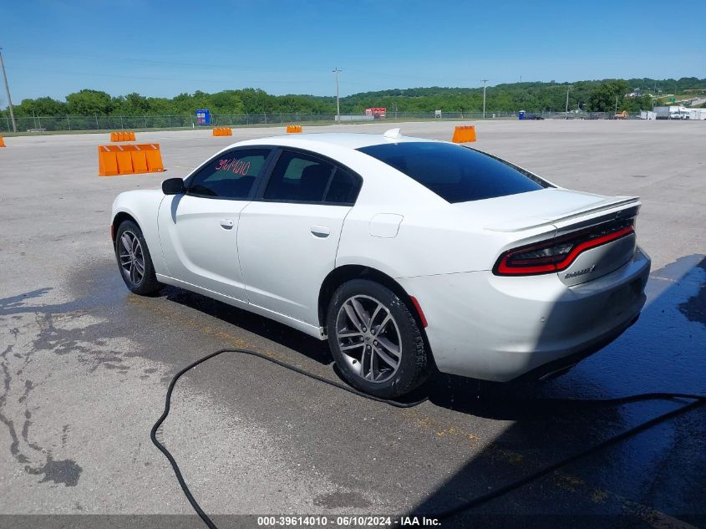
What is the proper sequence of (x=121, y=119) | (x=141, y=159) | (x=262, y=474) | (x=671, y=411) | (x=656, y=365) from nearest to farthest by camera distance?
1. (x=262, y=474)
2. (x=671, y=411)
3. (x=656, y=365)
4. (x=141, y=159)
5. (x=121, y=119)

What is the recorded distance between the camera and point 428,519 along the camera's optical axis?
2600mm

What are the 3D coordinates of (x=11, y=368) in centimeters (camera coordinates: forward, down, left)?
(422, 75, 244)

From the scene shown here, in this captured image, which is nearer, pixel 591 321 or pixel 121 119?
pixel 591 321

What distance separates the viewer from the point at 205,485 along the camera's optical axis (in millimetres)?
2850

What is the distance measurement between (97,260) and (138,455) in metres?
4.91

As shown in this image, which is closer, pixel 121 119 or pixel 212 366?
pixel 212 366

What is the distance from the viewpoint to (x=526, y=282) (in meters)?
2.96

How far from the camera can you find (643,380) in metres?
3.85

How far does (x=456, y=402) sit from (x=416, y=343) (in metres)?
0.58

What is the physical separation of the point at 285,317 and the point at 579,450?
2.07 meters

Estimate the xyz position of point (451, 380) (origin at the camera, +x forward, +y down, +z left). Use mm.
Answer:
(3959, 779, -662)

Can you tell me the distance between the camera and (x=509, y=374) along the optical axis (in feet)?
10.1

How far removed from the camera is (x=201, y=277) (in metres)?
4.83

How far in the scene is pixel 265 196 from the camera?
170 inches

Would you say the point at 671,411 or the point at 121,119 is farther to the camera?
the point at 121,119

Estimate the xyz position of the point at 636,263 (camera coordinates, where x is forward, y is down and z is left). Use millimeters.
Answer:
(3619, -5, -1737)

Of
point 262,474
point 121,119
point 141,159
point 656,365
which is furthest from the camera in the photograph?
point 121,119

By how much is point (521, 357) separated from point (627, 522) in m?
0.85

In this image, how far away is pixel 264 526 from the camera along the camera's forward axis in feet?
8.47

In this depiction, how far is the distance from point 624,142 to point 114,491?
30068 mm

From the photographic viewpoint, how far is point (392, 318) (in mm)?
3426

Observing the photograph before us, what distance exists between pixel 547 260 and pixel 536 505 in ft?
3.85
